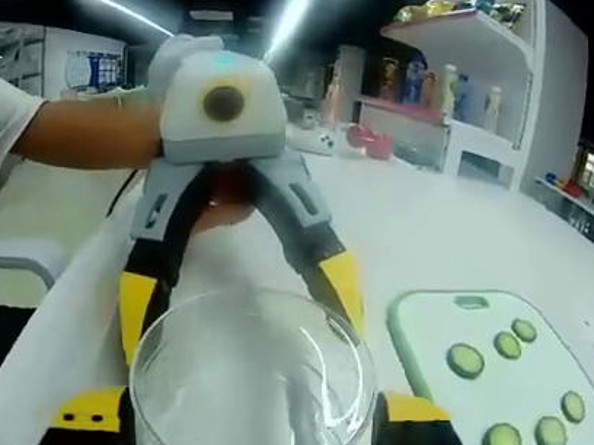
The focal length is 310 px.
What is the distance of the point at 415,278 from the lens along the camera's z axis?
290 mm

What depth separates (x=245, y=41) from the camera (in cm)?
594.1

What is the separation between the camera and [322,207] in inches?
7.13

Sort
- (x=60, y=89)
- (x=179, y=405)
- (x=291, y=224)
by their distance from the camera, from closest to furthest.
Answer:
(x=179, y=405)
(x=291, y=224)
(x=60, y=89)

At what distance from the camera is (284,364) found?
0.131 metres

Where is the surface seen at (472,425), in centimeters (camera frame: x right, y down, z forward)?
(11.4, 11.9, 13.5)

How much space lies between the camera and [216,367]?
126 mm

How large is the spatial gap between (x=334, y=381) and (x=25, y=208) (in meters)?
2.995

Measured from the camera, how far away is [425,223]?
0.433 m

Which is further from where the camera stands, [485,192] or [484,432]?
[485,192]

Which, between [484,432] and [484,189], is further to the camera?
[484,189]

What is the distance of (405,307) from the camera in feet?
0.780

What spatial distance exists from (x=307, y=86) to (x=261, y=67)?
7049 mm

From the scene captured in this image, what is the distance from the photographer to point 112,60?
5.539m

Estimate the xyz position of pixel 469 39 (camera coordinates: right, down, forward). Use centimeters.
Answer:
(62.9, -65.1, 82.0)

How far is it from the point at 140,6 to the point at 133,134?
648.7 cm

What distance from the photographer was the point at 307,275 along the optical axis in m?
0.168

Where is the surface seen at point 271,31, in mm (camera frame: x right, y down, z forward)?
(-423, -4258, 5851)

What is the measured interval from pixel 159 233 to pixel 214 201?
6.5cm

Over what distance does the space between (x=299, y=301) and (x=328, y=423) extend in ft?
0.203

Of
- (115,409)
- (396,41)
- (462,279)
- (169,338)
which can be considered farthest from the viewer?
(396,41)

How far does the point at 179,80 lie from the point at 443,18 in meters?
1.042

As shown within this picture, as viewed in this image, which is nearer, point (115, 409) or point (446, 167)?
point (115, 409)
